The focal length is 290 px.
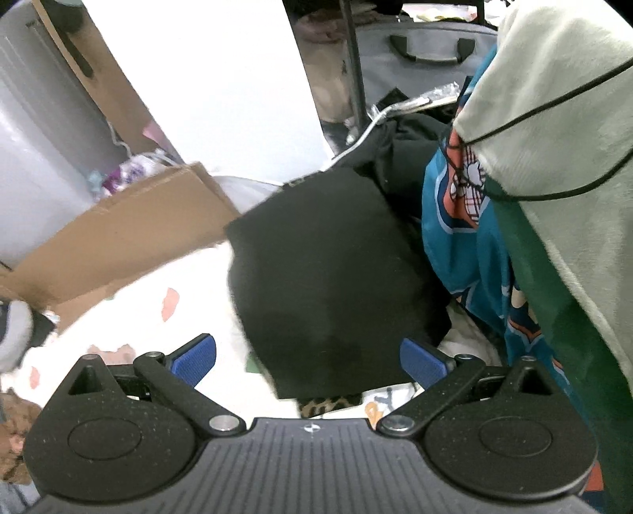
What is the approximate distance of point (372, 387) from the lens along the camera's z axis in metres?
0.37

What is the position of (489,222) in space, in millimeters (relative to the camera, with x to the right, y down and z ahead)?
(162, -43, 234)

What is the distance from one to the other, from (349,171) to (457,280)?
26.2 cm

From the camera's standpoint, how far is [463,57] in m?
0.44

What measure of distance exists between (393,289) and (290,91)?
32.8cm

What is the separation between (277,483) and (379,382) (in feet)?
1.17

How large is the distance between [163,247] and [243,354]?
0.30m

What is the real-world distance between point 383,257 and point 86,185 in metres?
0.67

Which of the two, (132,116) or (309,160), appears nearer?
(309,160)

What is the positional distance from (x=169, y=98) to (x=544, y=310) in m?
0.50

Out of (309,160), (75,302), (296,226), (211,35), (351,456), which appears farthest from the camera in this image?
(75,302)

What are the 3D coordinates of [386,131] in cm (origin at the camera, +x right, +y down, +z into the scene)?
(13.4, -25.6, 49.5)

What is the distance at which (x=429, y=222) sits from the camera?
1.091ft

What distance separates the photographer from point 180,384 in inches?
2.79

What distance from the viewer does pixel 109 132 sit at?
1.968 feet

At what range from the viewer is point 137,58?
26.2 centimetres

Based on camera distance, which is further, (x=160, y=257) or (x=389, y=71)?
(x=160, y=257)

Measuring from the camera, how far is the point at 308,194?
466 millimetres

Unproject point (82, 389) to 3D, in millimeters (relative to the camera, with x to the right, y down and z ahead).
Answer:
(-72, 38, 65)

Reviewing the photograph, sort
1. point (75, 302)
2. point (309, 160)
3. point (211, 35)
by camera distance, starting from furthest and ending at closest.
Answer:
point (75, 302)
point (309, 160)
point (211, 35)

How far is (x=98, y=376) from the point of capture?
66 mm

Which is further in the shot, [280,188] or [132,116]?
[132,116]

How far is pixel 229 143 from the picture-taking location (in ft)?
1.44
